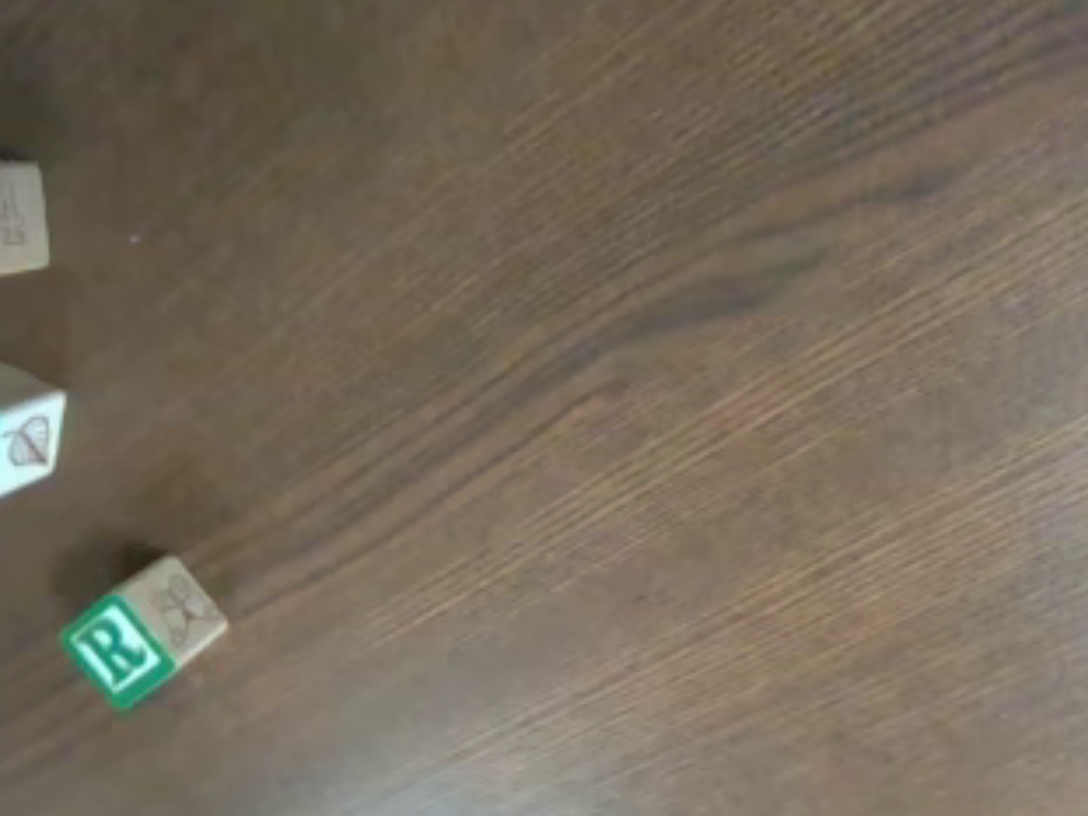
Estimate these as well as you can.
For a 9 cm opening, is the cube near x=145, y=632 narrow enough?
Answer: yes
